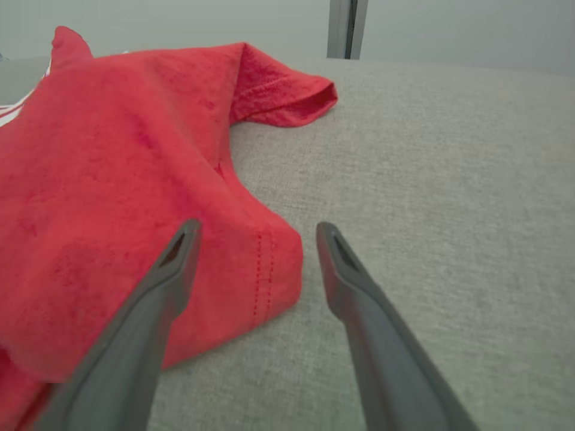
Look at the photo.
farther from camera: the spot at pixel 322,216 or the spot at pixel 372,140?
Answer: The spot at pixel 372,140.
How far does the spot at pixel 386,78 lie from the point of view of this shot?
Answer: 26.6 centimeters.
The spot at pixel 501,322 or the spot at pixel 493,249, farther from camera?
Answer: The spot at pixel 493,249.
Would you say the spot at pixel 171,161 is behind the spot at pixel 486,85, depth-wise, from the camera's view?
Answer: Nope.
